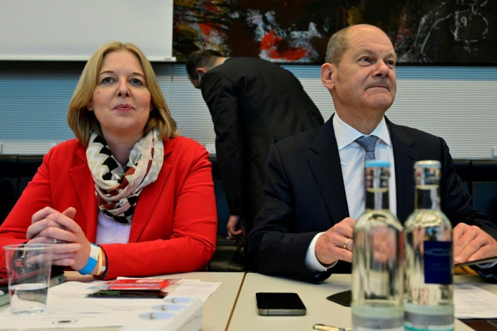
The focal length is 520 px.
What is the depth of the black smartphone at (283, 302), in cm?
94.8
